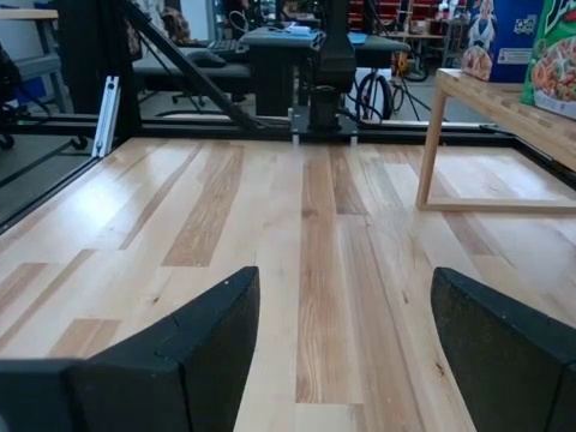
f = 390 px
Tell me if pixel column 117, row 61 is nearer to the camera than 100 centimeters. Reply YES or NO.

YES

What's the depth to pixel column 469, row 303?

8.2 centimeters

How far does pixel column 541, row 246 lie from the point of view of this shot?

42.6 centimeters

